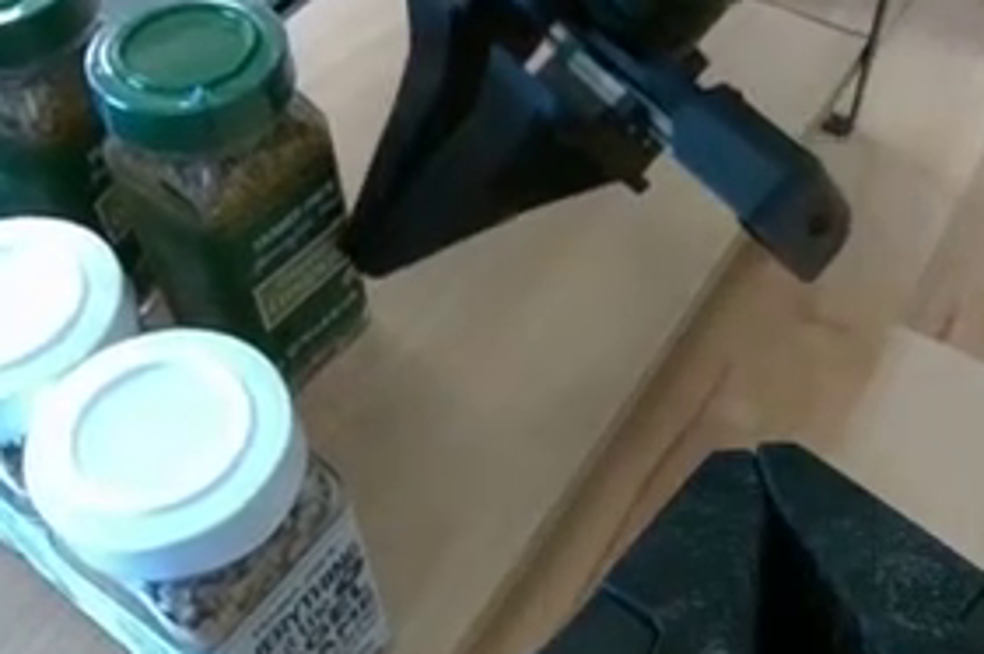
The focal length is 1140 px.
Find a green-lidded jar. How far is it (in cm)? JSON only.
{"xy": [222, 148], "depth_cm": 25.7}
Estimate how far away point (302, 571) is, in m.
0.215
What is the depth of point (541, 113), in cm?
27.5
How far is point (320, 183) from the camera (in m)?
0.284
